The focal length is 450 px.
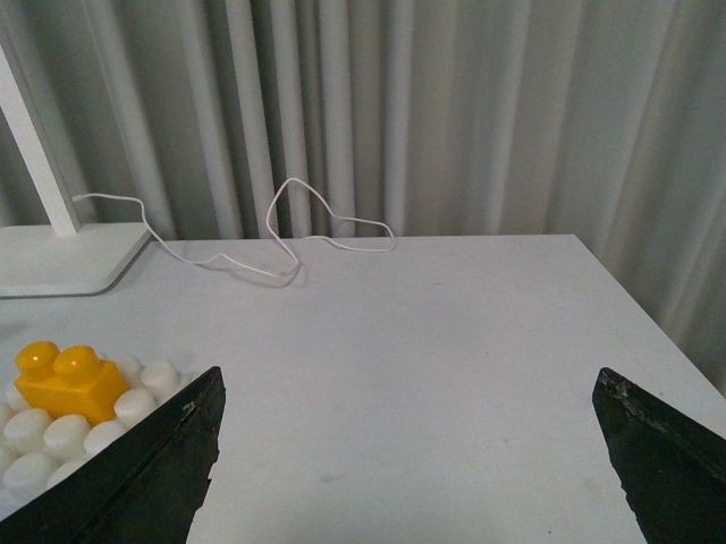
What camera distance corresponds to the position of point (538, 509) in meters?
0.28

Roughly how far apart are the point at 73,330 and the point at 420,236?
0.44 metres

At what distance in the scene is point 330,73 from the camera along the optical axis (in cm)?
52.6

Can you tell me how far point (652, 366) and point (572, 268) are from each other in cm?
17.3

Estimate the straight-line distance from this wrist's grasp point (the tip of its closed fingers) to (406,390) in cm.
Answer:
28.1

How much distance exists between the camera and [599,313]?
1.501ft

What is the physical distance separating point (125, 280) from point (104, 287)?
0.03 metres

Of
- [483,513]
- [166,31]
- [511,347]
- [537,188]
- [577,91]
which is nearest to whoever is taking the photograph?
[483,513]

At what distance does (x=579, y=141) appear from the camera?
0.59 meters

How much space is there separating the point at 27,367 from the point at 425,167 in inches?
19.15

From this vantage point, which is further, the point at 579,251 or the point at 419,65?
the point at 579,251

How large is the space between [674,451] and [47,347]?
1.186 feet

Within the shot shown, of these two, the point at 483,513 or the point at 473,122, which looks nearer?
the point at 483,513

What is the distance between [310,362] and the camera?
403 mm

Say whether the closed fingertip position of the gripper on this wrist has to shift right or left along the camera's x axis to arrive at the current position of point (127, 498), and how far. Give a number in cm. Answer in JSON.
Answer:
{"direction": "left", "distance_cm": 4.2}

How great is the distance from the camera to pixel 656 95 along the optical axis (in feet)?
1.75

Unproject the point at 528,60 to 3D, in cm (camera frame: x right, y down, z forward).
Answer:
(19.5, -25.8, 53.2)

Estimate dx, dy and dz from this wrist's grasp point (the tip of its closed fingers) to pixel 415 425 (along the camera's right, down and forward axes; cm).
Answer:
(3.2, 8.9, 24.0)

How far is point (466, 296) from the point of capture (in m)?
0.49

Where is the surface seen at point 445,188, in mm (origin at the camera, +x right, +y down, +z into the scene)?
(115, -125, 636)

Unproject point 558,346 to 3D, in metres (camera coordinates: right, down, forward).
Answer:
(0.180, 0.064, 0.415)

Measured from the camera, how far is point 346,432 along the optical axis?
33.6cm

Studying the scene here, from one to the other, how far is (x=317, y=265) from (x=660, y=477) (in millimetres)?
484

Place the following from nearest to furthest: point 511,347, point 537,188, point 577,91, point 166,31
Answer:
point 511,347
point 166,31
point 577,91
point 537,188

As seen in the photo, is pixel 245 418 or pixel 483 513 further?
pixel 245 418

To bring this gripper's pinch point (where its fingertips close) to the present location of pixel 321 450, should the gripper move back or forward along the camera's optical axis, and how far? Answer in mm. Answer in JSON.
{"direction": "forward", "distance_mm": 222}

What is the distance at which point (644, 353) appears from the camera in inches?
15.91
